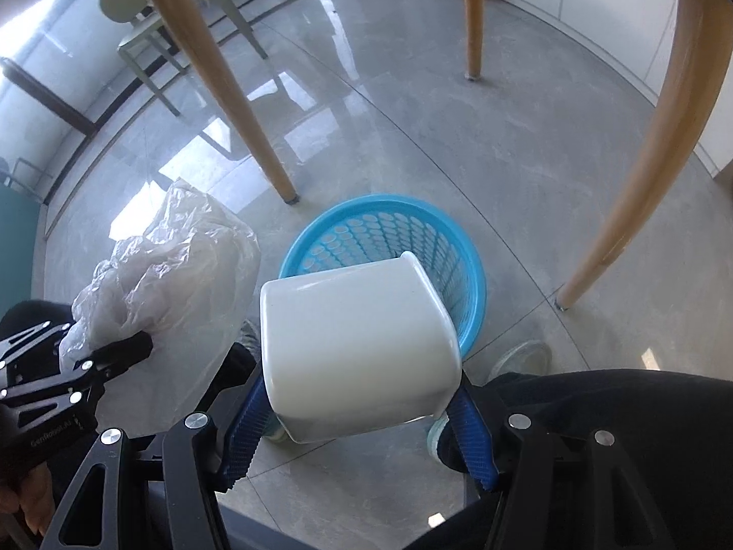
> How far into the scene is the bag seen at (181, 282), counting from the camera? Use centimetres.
15 cm
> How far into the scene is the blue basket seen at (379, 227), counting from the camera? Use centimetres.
47 cm
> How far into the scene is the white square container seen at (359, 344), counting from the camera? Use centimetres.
9 cm
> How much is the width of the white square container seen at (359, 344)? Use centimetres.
6 cm
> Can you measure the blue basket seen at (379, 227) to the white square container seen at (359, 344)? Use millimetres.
391 mm
